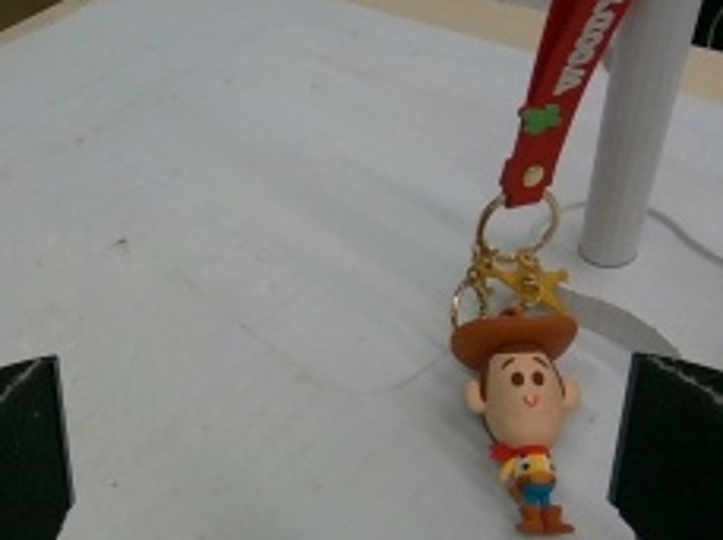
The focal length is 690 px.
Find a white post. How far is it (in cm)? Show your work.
Location: (645, 64)
Edge pixels: (603, 114), (664, 130)
Size in pixels = sqrt((664 - 603)**2 + (130 - 114)**2) = 63 px
Physical size ~ 1.9 cm
Depth = focal length * physical size / size in pixels = 690 * 1.9 / 63 = 20.8 cm
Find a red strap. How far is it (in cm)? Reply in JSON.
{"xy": [573, 20], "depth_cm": 18.0}
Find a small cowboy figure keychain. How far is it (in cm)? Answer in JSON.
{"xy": [513, 342], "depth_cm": 22.0}
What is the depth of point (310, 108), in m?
0.385
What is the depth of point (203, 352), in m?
0.279
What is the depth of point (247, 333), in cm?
28.1
